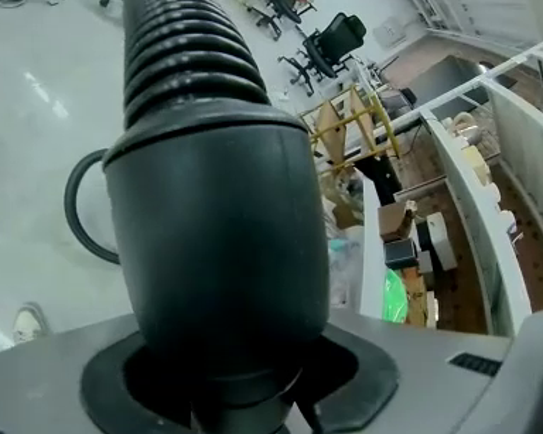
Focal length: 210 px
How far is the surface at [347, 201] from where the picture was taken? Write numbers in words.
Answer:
fifty-four inches
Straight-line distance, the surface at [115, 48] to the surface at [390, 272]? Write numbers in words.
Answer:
sixty-six inches
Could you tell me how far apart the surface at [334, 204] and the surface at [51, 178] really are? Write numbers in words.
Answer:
fifty-eight inches
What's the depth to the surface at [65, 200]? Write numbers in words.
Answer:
seventeen inches
